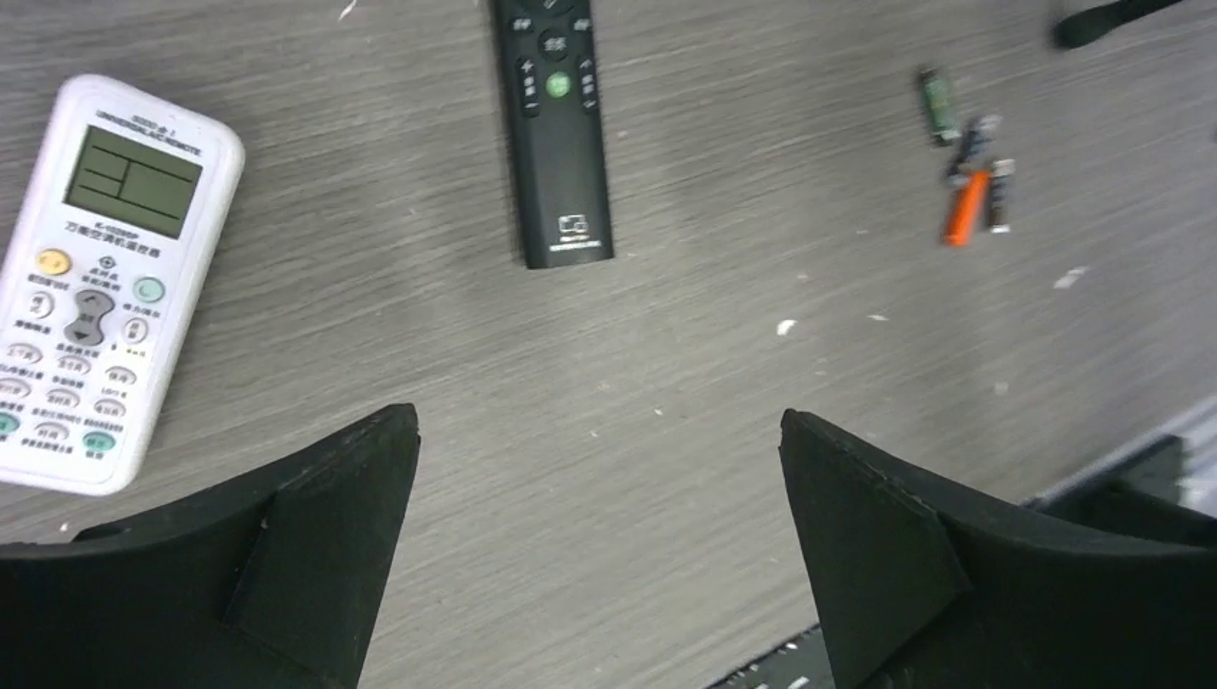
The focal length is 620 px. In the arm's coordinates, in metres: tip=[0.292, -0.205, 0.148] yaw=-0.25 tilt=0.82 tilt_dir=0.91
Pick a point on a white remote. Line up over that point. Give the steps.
White remote: pixel (101, 280)
Going straight down, the gripper lands at: (482, 350)
Offset right in the picture ≈ -0.125 m
Offset up in the picture ≈ 0.033 m
Picture right, in the arm's axes = (cos(yaw), sin(yaw)) = (cos(-0.25), sin(-0.25)) = (0.969, -0.247)
Picture up, in the arm's axes = (-sin(yaw), cos(yaw)) = (0.247, 0.969)
Move = offset right × picture right + offset up × picture up = -0.125 × (0.969, -0.247) + 0.033 × (0.247, 0.969) = (-0.113, 0.063) m
Goal = tip + move = (0.292, -0.205) + (-0.113, 0.063) = (0.179, -0.142) m
Length of the move = √((-0.113)² + 0.063²) = 0.129 m
Lined up before moving (within 0.02 m)? 0.129 ≥ 0.02, so no
